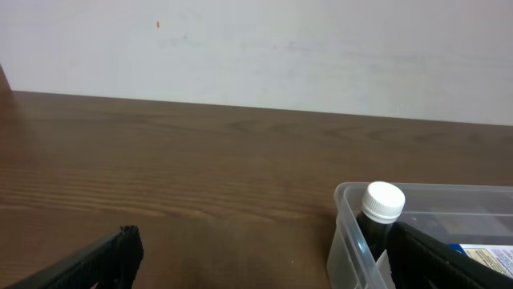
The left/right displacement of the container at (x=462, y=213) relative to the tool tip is 21.3 centimeters to the right.
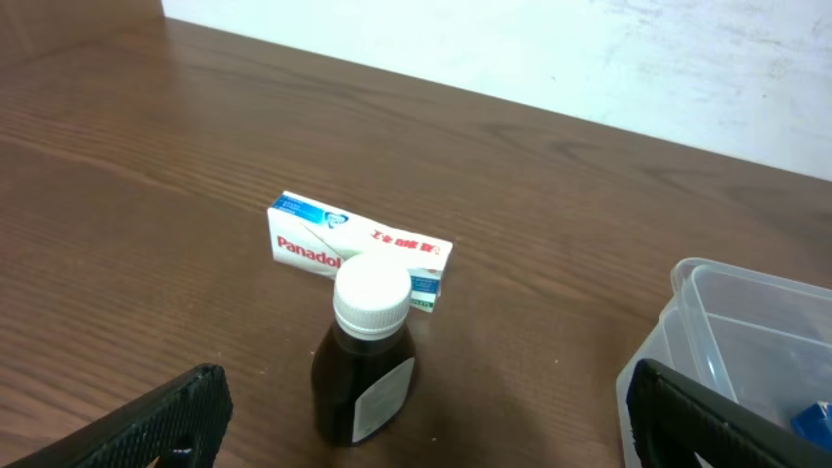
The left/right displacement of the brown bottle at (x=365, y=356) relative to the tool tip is 2.1 centimeters to the left.
